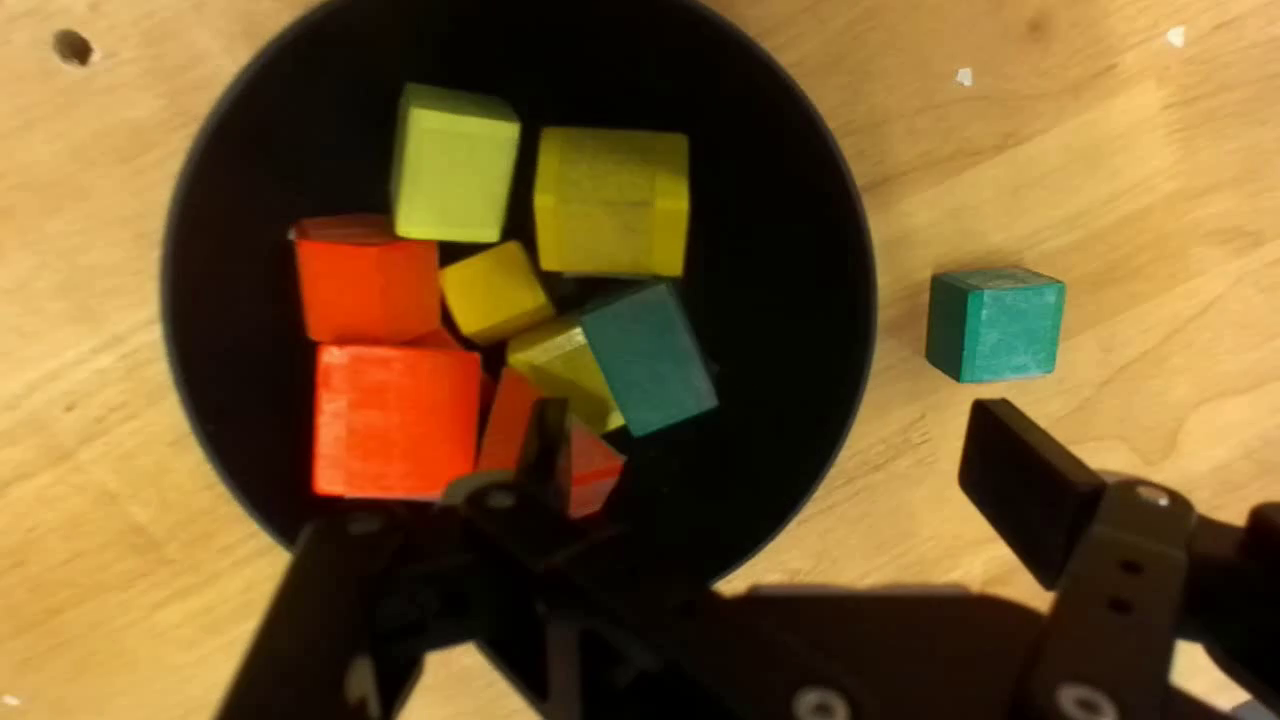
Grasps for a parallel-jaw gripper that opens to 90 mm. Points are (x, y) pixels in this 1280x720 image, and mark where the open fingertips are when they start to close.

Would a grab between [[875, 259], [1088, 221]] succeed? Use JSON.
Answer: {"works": false, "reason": "slips"}

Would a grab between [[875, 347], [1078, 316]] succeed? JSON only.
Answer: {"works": true}

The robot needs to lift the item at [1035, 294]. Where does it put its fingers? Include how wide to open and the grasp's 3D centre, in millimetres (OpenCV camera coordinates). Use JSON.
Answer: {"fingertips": [[964, 232], [972, 401]], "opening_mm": 64, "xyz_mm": [115, -16, 258]}

